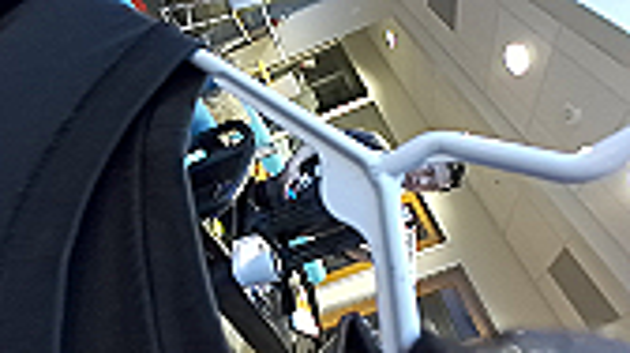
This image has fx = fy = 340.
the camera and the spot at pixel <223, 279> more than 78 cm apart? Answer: yes
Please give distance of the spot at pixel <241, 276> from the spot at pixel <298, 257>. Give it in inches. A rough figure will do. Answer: 22
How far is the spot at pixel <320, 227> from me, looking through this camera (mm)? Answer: 1521
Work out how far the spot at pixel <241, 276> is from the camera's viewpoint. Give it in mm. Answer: 956
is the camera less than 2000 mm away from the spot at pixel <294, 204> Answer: yes
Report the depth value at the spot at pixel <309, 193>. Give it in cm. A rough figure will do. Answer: 139
